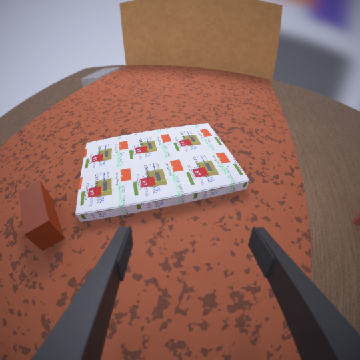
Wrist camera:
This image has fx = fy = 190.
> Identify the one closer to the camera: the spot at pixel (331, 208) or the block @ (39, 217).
The block @ (39, 217)
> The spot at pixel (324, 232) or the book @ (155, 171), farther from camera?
The spot at pixel (324, 232)
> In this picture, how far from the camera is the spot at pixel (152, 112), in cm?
35.6 cm
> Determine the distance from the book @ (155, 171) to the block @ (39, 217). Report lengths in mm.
136 mm
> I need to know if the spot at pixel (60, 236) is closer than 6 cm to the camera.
No
